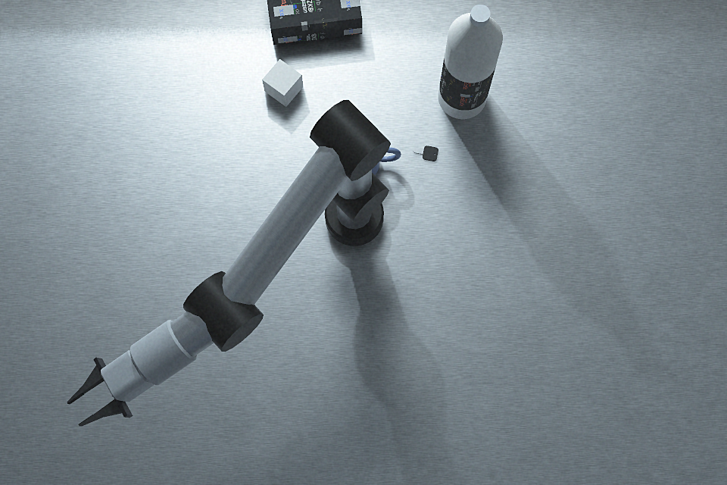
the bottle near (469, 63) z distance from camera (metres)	1.67
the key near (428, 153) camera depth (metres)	1.86
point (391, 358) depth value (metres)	1.77
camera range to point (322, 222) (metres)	1.83
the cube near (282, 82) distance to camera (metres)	1.85
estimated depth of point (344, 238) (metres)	1.79
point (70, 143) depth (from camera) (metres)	1.87
